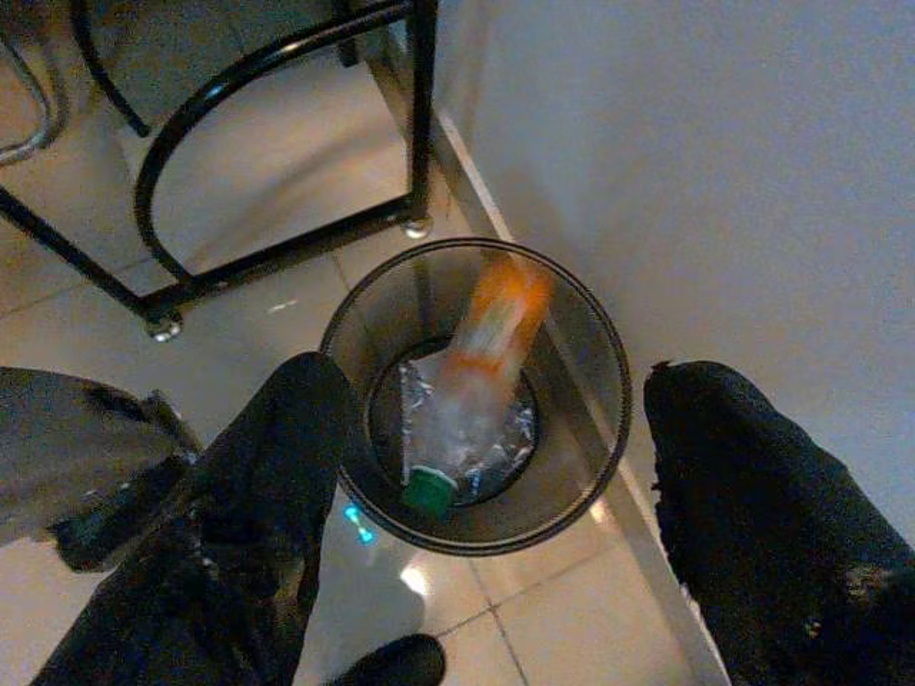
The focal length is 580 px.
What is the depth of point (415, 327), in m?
0.62
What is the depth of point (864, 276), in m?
0.27
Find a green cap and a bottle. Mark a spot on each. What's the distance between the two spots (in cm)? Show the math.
Green cap: pixel (431, 492), depth ≈ 57.2 cm
Bottle: pixel (462, 420), depth ≈ 62.4 cm
Gap across the image ≈ 7.1 cm
Depth gap = 62.4 − 57.2 = 5.2 cm
Distance = √(gap across the image² + depth gap²) = √(7.1² + 5.2²) = 8.8 cm
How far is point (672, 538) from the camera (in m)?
0.09
